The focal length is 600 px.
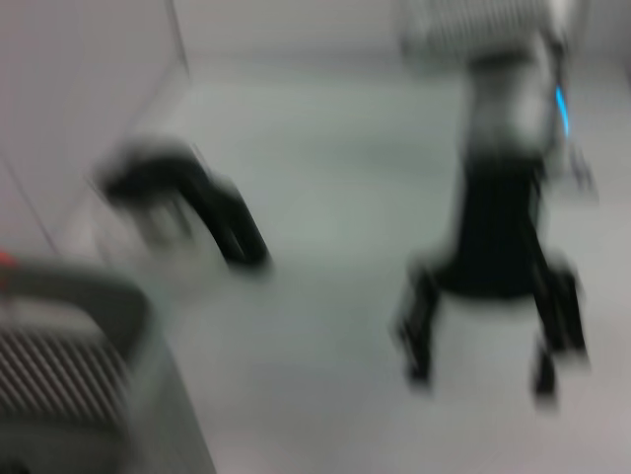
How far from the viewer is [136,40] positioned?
746 millimetres

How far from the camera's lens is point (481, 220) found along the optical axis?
1.034 ft

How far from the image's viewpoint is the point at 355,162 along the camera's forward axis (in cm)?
66.3

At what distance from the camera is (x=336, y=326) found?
498 millimetres

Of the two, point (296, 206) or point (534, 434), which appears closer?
point (534, 434)

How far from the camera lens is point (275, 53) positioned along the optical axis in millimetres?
852

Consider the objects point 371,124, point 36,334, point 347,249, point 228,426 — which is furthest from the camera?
point 371,124

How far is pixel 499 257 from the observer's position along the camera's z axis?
31.2 centimetres

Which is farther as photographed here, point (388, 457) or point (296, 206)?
point (296, 206)

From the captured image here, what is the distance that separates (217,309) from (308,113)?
320 millimetres

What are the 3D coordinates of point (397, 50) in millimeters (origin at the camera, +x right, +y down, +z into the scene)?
(122, -259, 822)

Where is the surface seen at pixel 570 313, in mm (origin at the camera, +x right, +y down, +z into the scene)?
(136, 38, 315)

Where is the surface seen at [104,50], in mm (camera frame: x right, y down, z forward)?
(-225, -210, 670)

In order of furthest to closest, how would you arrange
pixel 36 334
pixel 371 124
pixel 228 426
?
pixel 371 124
pixel 228 426
pixel 36 334

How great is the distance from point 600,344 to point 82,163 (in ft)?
1.70

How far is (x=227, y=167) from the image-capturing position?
26.75 inches

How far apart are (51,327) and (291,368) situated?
0.18 metres

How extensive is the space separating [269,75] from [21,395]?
0.55 meters

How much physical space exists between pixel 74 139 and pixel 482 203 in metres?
0.46

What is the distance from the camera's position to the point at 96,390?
1.263 ft

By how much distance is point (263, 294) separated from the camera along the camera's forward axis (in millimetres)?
533

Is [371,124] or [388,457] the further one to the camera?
[371,124]

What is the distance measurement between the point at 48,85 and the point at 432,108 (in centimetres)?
42.4
